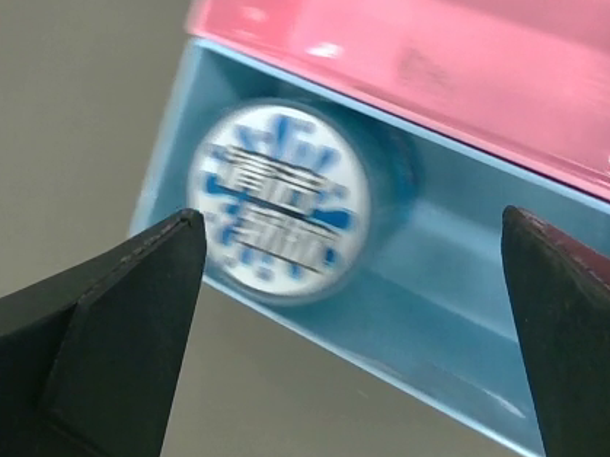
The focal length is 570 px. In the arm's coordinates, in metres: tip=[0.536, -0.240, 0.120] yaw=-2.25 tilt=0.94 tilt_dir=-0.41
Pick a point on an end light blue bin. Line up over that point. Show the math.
End light blue bin: at (421, 316)
Going straight down, the gripper lands at: (373, 217)
Offset right in the picture ≈ 0.003 m
Offset up in the picture ≈ -0.042 m
Picture right, in the arm's axes = (cos(yaw), sin(yaw)) = (cos(-2.25), sin(-2.25)) = (-0.628, -0.778)
Picture up, in the arm's axes = (-sin(yaw), cos(yaw)) = (0.778, -0.628)
Move = offset right × picture right + offset up × picture up = 0.003 × (-0.628, -0.778) + (-0.042) × (0.778, -0.628) = (-0.035, 0.024) m
New position = tip + move = (0.536, -0.240) + (-0.035, 0.024) = (0.501, -0.216) m
Length of the move = √((-0.035)² + 0.024²) = 0.042 m
Lined up before the move (within 0.02 m)? 0.042 ≥ 0.02, so no
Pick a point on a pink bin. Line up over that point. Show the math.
Pink bin: at (609, 41)
Going straight down, the gripper lands at: (373, 217)
Offset right in the picture ≈ 0.069 m
Offset up in the picture ≈ 0.061 m
Picture right, in the arm's axes = (cos(yaw), sin(yaw)) = (cos(-2.25), sin(-2.25)) = (-0.628, -0.778)
Picture up, in the arm's axes = (-sin(yaw), cos(yaw)) = (0.778, -0.628)
Move = offset right × picture right + offset up × picture up = 0.069 × (-0.628, -0.778) + 0.061 × (0.778, -0.628) = (0.004, -0.092) m
New position = tip + move = (0.536, -0.240) + (0.004, -0.092) = (0.540, -0.332) m
Length of the move = √(0.004² + (-0.092)²) = 0.092 m
Lined up before the move (within 0.02 m)? 0.092 ≥ 0.02, so no
